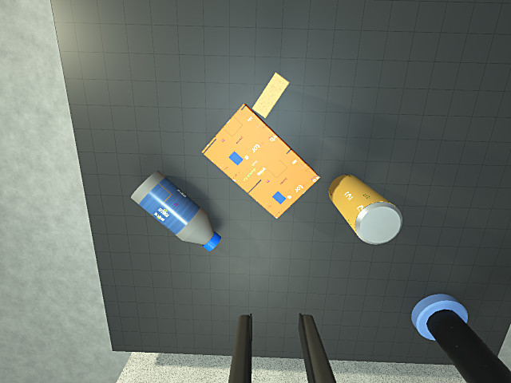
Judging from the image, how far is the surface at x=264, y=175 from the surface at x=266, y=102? 0.126 m.
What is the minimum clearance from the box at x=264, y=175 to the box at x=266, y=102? 0.005 m.
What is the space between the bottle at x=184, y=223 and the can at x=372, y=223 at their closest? 0.184 m.
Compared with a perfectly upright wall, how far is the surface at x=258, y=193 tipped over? 90 degrees.
